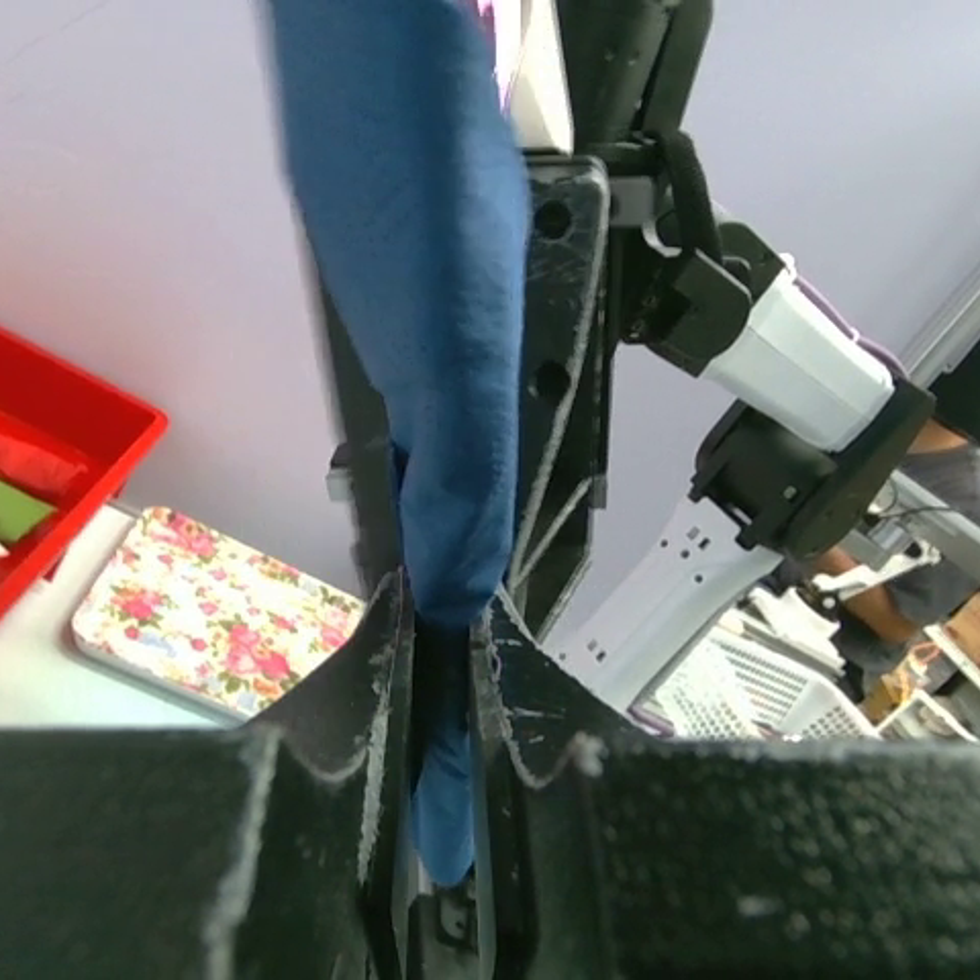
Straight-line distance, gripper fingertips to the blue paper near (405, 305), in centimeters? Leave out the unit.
6.3
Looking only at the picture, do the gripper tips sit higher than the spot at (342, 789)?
yes
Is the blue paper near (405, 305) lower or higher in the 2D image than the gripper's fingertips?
higher
